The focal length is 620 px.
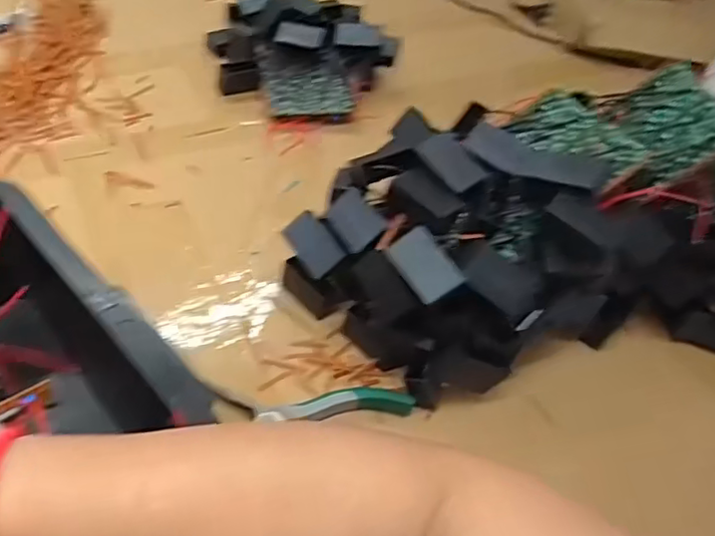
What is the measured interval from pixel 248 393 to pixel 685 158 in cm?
35.1

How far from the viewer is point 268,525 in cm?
21.3

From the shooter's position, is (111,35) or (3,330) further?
(111,35)

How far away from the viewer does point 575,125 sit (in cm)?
50.5

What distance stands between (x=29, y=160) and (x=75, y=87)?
12.7cm

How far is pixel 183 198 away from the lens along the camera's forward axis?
556 mm

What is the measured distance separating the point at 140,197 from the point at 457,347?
308mm

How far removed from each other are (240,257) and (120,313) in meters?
0.200

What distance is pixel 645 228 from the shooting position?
0.490 meters

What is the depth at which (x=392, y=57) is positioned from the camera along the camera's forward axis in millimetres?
712

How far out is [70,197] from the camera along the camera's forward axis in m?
0.529

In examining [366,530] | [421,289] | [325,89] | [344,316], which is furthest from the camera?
[325,89]

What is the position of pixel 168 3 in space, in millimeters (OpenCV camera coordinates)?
(-246, -339, 804)

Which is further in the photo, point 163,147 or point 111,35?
point 111,35

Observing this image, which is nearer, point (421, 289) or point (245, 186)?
point (421, 289)

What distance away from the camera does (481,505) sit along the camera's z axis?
0.231m

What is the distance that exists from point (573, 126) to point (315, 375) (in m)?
0.270

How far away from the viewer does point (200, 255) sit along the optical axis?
52.0 cm

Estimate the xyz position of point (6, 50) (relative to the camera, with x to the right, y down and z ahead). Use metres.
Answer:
(-0.382, -0.237, 0.651)

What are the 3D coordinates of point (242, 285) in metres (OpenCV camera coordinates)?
(-0.095, 0.015, 0.505)

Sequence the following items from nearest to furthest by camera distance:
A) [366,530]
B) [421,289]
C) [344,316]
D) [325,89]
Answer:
[366,530]
[421,289]
[344,316]
[325,89]

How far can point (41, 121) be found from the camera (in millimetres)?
588

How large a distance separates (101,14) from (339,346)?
54.6cm
